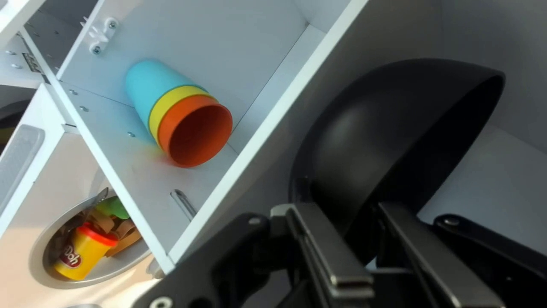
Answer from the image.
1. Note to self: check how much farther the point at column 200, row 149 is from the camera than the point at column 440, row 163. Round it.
10 cm.
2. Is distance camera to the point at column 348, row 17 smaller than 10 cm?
No.
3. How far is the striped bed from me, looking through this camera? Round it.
There isn't a striped bed in this view.
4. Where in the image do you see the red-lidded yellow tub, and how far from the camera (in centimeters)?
column 85, row 252, 36 cm
